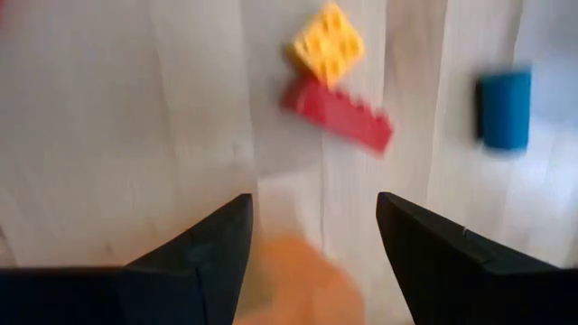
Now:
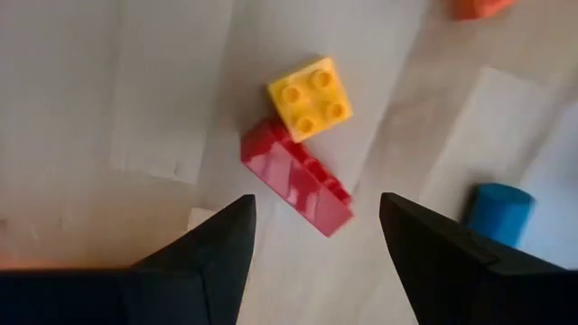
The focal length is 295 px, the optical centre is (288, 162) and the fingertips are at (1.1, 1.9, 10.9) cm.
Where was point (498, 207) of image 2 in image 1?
[503, 88]
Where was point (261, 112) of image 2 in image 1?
[289, 72]
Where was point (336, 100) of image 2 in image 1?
[350, 38]
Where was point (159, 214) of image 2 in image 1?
[231, 193]
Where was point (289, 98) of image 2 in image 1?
[314, 48]
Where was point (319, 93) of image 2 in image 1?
[336, 35]
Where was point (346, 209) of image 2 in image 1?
[385, 129]
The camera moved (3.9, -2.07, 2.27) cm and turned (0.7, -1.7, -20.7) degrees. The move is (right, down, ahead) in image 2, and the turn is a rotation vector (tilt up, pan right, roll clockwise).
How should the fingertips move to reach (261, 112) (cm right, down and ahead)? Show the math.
Match in image 1: (289, 72)
Lens distortion: small
With the camera's turn undone = (289, 72) rotated by (-0.7, 1.7, 20.7) degrees = (329, 83)
Parallax in x = 329 − 261 = 68 px
Pixels from centre = 329 − 288 = 41 px
Depth = (focal length × move right − pixels from centre × move ahead) / parallax = (295 × 3.9 − 41 × 2.27) / 68 = (1150.5 − 93.07) / 68 = 1057.43 / 68 = 15.6 cm
Right of the camera = (x − centre x) × depth / focal length = (261 − 288) × 15.6 / 295 = -1.4 cm
Down from the camera = (y − centre y) × depth / focal length = (112 − 162) × 15.6 / 295 = -2.6 cm
From the fingertips = (right, down, depth) − fingertips = (-1.4, -2.6, 15.6) − (1.1, 1.9, 10.9) = (-2.5, -4.5, 4.7) cm
Between the fingers? no
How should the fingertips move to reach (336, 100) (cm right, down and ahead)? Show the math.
Match in image 1: (350, 38)
Lens distortion: small
With the camera's turn undone = (350, 38) rotated by (-0.7, 1.7, 20.7) degrees = (398, 73)
Parallax in x = 398 − 336 = 62 px
Pixels from centre = 398 − 288 = 110 px
Depth = (focal length × move right − pixels from centre × move ahead) / parallax = (295 × 3.9 − 110 × 2.27) / 62 = (1150.5 − 249.7) / 62 = 900.8 / 62 = 14.5 cm
Right of the camera = (x − centre x) × depth / focal length = (336 − 288) × 14.5 / 295 = 2.4 cm
Down from the camera = (y − centre y) × depth / focal length = (100 − 162) × 14.5 / 295 = -3.0 cm
From the fingertips = (right, down, depth) − fingertips = (2.4, -3.0, 14.5) − (1.1, 1.9, 10.9) = (1.3, -4.9, 3.6) cm
Between the fingers? no
